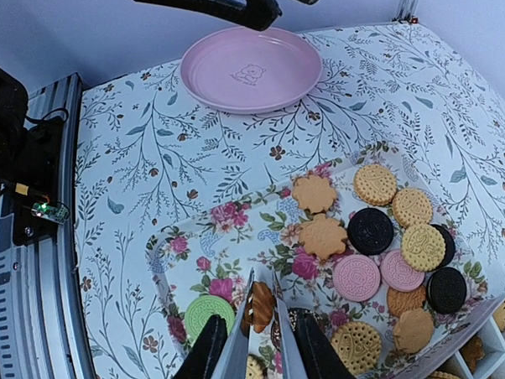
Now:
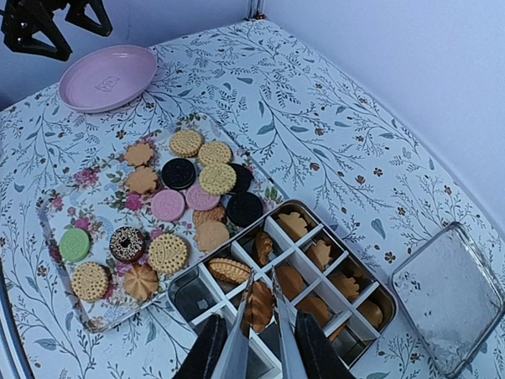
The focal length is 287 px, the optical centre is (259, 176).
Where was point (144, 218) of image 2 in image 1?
[321, 292]
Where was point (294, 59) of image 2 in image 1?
[467, 84]
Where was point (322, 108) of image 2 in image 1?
[504, 155]
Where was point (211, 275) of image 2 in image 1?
out of view
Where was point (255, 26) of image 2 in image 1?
[414, 31]
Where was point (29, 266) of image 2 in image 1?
[130, 332]
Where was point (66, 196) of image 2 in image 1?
[195, 238]
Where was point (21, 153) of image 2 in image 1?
[119, 154]
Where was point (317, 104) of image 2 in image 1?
[499, 148]
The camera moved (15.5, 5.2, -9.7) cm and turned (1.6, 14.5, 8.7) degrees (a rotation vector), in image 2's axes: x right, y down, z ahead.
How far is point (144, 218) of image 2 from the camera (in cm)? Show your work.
In image 1: (321, 292)
Lens distortion: too large to triangulate
Estimated depth ≈ 33.9 cm
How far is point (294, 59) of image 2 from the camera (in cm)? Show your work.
In image 1: (467, 84)
Lens distortion: too large to triangulate
Estimated depth ≈ 58.2 cm
